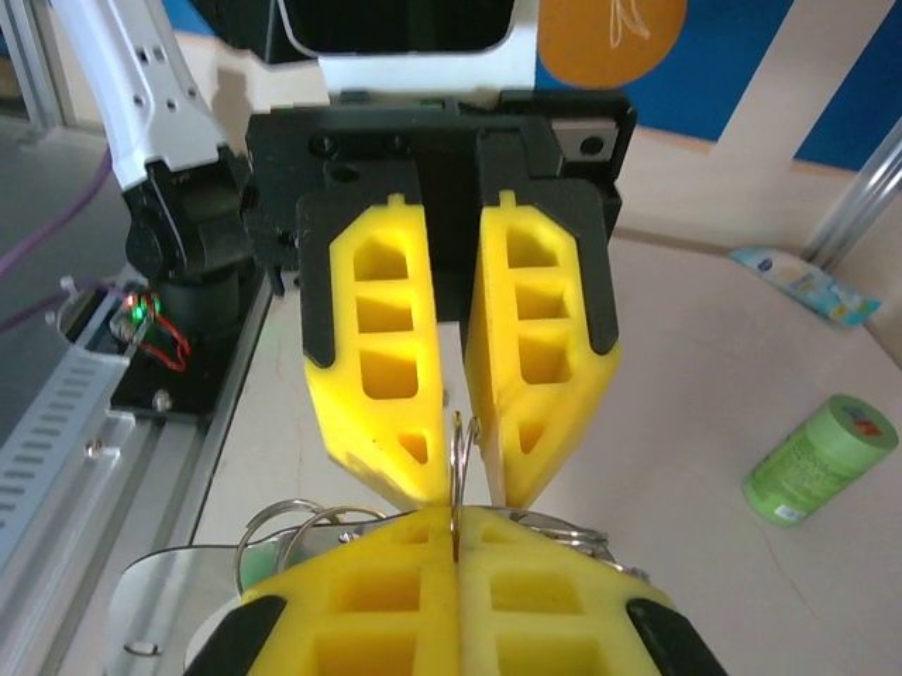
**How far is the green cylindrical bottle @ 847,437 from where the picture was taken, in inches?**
14.5 inches.

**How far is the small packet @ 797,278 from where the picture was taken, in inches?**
27.9 inches.

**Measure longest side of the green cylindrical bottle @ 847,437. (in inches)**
4.5 inches.

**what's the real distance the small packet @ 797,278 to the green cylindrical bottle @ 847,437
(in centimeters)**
41.4 centimeters.

